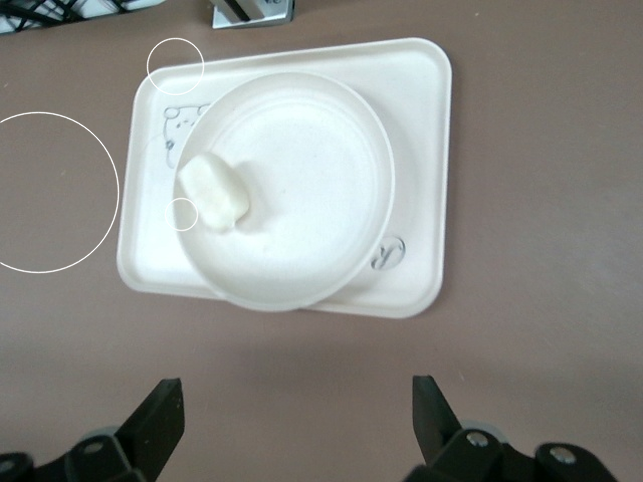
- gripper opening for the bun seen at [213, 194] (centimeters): 4.2
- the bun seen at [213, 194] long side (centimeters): 6.2
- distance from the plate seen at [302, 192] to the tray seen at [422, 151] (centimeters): 10.2
